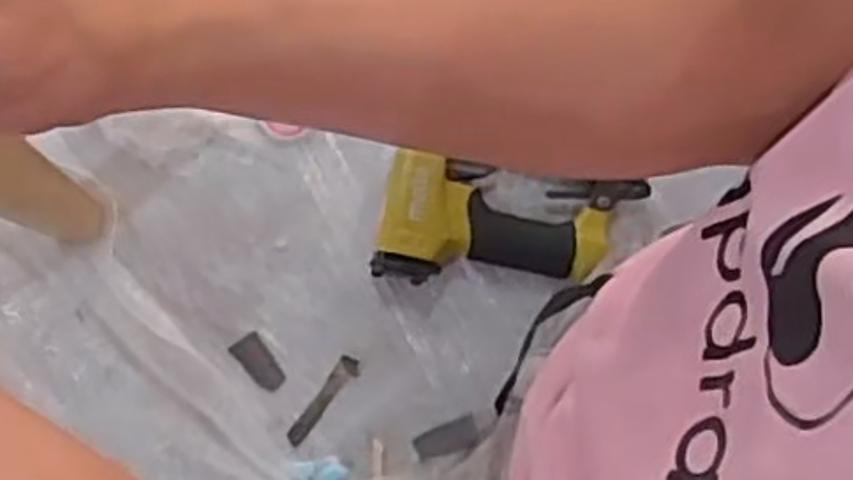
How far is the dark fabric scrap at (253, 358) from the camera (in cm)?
79.2
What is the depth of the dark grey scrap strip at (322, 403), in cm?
78.2
